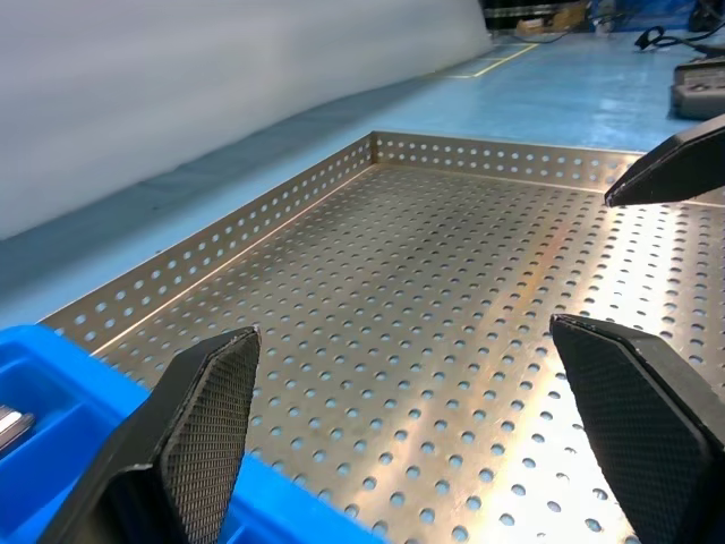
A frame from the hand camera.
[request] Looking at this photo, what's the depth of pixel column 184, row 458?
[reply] 6.6 cm
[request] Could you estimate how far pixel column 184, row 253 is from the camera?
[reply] 35.7 cm
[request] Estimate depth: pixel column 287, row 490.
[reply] 14.5 cm
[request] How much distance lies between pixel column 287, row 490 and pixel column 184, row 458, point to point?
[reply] 9.0 cm
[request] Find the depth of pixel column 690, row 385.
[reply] 6.8 cm
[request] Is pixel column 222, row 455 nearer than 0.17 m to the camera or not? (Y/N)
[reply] Y
